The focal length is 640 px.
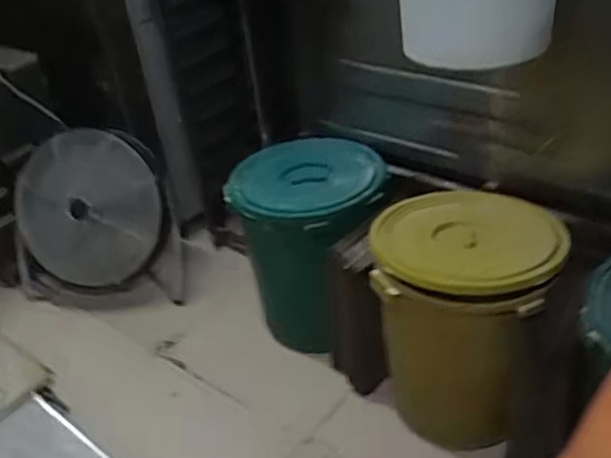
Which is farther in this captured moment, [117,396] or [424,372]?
[117,396]

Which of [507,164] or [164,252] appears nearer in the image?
[507,164]

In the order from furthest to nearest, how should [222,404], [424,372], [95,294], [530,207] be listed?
[95,294] > [222,404] > [530,207] > [424,372]

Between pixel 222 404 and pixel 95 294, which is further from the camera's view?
pixel 95 294

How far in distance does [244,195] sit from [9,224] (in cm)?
107.2

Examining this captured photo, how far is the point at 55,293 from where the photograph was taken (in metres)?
2.327

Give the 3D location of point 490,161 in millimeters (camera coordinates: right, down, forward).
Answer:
(511, -186, 1783)

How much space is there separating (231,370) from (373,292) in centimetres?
61.7

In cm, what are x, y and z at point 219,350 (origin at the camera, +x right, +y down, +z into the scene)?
(-27.1, 38.5, 203.5)

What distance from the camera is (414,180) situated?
71.49 inches

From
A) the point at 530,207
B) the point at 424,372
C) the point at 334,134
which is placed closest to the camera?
the point at 424,372

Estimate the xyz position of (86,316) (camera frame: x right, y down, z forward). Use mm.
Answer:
(-767, 307, 2258)

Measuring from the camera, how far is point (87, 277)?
2313 mm

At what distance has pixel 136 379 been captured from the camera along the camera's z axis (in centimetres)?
193.4

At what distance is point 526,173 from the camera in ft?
5.820

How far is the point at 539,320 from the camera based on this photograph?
4.500ft

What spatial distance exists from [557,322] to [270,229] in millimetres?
727

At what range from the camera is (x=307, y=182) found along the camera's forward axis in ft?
5.969

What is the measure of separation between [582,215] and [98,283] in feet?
5.255

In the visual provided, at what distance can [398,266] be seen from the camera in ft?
4.678

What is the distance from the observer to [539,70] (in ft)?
5.024

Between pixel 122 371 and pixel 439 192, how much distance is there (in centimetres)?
107.7

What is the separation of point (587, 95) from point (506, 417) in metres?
0.848
